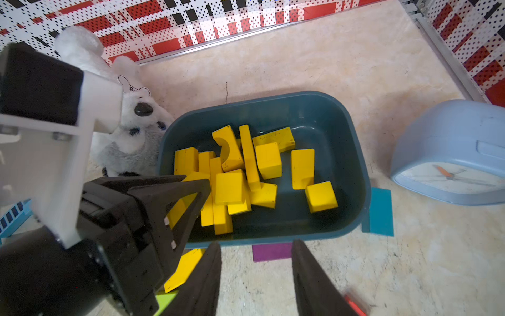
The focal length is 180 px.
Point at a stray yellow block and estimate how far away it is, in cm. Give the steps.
Pixel: (319, 193)
Edge pixels: (307, 200), (334, 193)
Span in pixels = √((334 - 307)² + (200 - 193)²) = 28 px
Actual span ≈ 3.3 cm
Depth = focal length × actual span / span in pixels = 180 × 3.3 / 28 = 21.2 cm
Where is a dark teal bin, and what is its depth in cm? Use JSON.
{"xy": [316, 116], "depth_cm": 25.9}
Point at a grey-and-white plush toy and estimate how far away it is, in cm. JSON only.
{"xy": [123, 150], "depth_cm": 22.5}
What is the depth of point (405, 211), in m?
0.226
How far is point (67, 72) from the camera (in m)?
0.090
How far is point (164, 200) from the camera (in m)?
0.125
